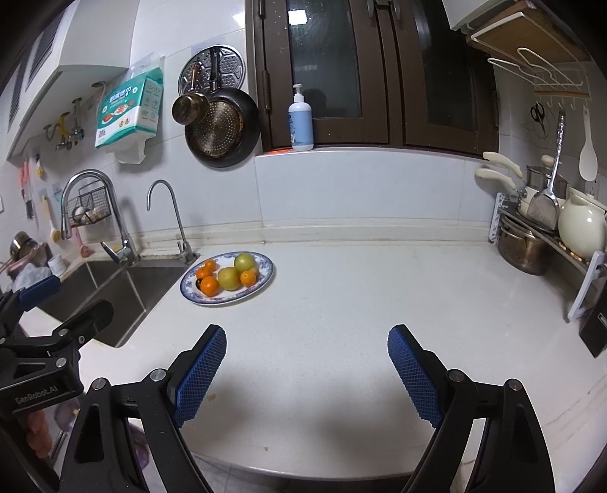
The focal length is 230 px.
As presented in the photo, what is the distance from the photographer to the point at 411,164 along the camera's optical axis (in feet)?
1.754

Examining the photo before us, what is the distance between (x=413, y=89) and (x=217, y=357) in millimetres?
738

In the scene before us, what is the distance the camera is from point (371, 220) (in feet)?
2.050

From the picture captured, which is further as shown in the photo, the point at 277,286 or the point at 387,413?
the point at 277,286

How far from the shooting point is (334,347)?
1.073 ft

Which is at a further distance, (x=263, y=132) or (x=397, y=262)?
(x=263, y=132)

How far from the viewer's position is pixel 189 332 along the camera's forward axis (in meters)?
0.362

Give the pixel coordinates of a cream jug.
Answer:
(582, 228)

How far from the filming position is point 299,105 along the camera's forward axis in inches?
19.66

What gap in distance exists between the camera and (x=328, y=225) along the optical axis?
635mm

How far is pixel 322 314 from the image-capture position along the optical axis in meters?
0.394

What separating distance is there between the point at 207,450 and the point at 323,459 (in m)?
0.133

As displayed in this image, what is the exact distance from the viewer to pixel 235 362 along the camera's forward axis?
310 mm

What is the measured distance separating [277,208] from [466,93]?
0.707m

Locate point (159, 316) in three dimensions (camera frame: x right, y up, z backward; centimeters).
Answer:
(-30.0, -11.4, -40.0)

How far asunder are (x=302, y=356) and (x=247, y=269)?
0.815ft

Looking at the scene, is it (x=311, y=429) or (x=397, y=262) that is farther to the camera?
(x=397, y=262)

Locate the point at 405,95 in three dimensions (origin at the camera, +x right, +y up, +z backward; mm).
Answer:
(277, 464, -492)
